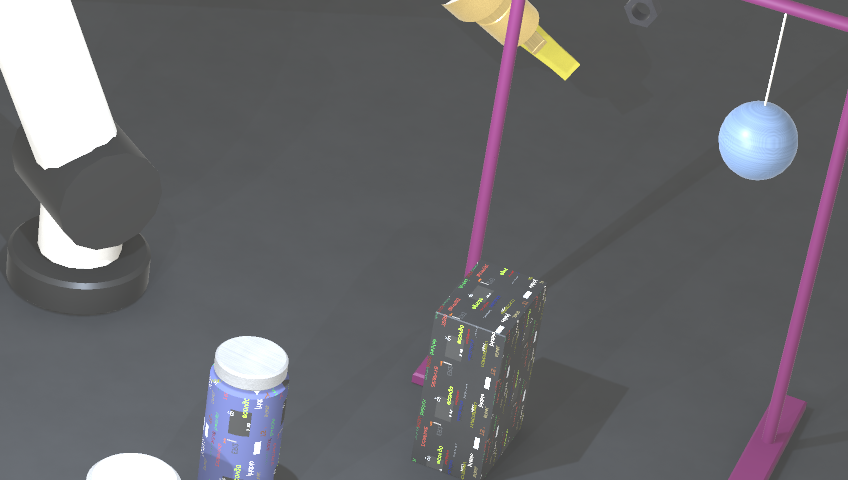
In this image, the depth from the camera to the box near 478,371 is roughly 8 feet.
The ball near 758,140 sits 8 feet from the camera.
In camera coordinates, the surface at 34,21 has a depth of 8 feet.
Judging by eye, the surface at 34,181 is 8 feet from the camera.
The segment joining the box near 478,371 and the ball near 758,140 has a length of 1 foot.
